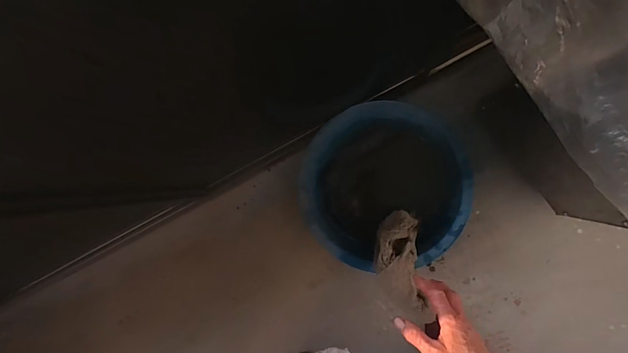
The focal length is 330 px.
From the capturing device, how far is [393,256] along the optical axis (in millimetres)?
594

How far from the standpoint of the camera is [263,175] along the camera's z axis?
2.927ft

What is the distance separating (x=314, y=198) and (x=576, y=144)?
1.661 ft

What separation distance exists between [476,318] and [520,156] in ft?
1.356

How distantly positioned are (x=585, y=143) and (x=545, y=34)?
14.4 centimetres

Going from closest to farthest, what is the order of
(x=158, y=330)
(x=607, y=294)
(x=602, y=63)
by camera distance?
(x=602, y=63) → (x=607, y=294) → (x=158, y=330)

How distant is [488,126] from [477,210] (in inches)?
8.27

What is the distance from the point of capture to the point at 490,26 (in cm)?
38.3

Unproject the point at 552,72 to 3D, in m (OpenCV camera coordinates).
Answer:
(0.289, -0.126, 0.394)

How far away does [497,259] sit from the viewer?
2.682 feet

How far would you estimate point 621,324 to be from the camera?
0.769 metres

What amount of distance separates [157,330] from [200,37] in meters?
0.895

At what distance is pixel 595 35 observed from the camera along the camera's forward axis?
35.9 cm

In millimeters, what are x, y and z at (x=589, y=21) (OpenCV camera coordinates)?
(303, -170, 357)

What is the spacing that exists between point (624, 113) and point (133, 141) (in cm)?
105.0

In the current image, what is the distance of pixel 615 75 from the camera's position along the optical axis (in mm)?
359

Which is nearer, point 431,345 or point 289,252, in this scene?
point 431,345

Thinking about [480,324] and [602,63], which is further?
[480,324]

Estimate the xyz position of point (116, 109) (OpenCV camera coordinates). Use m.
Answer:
(-0.513, -0.176, 0.846)

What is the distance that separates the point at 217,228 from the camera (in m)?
1.015

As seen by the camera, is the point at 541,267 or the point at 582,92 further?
the point at 541,267

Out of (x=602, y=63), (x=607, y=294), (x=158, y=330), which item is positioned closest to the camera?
(x=602, y=63)

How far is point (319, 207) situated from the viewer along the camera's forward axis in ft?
2.610
